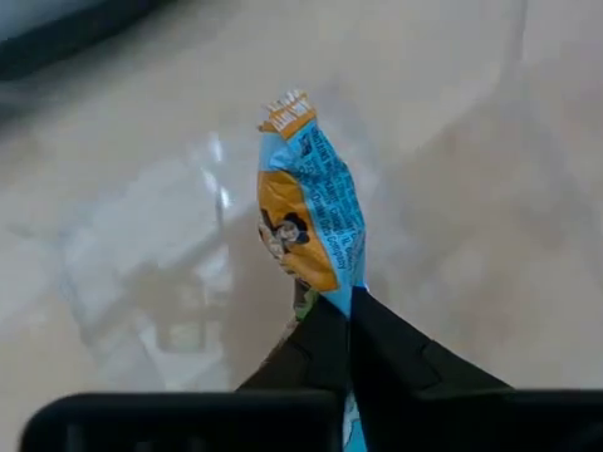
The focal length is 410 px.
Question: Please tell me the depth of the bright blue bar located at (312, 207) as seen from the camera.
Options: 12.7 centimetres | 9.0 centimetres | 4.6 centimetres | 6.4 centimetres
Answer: 9.0 centimetres

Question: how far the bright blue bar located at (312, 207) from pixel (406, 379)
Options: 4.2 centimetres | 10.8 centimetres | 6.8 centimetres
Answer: 4.2 centimetres

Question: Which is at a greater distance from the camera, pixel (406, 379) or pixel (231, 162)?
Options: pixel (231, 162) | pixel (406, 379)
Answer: pixel (231, 162)

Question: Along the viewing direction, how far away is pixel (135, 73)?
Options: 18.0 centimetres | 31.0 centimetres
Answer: 18.0 centimetres

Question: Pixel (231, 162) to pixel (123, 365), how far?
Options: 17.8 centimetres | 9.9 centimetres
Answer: 9.9 centimetres

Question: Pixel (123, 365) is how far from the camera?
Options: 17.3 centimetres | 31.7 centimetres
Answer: 17.3 centimetres

